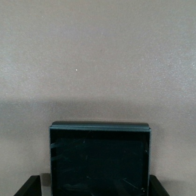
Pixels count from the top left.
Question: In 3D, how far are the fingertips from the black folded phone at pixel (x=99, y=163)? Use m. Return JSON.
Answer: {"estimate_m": 0.042}

